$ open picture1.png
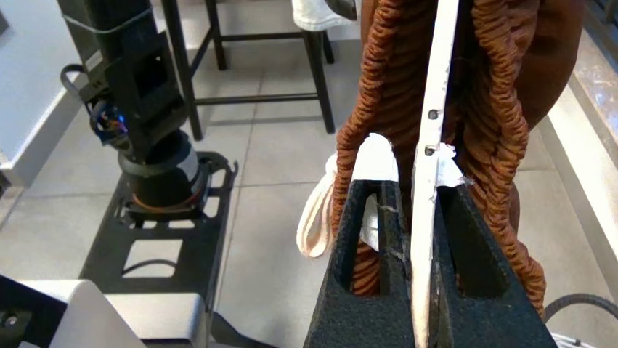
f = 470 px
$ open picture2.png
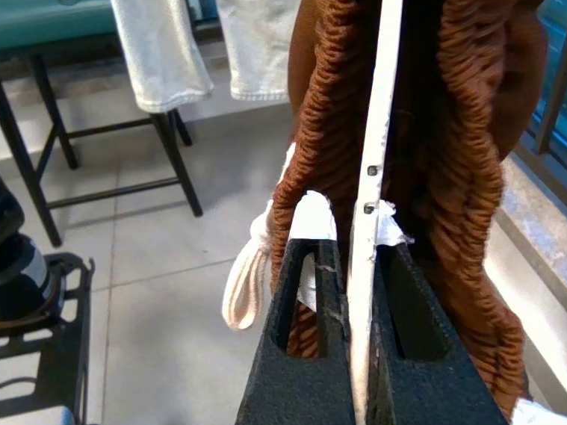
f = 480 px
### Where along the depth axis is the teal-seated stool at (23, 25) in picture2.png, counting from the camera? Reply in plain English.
Roughly 3ft.

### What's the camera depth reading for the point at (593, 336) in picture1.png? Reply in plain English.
The camera is 3ft from the point at (593, 336) in picture1.png.

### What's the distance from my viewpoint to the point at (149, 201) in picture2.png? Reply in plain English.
It's 5ft away.

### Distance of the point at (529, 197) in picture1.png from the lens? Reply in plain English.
4ft, roughly.

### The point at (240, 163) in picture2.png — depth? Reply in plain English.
Around 5ft.

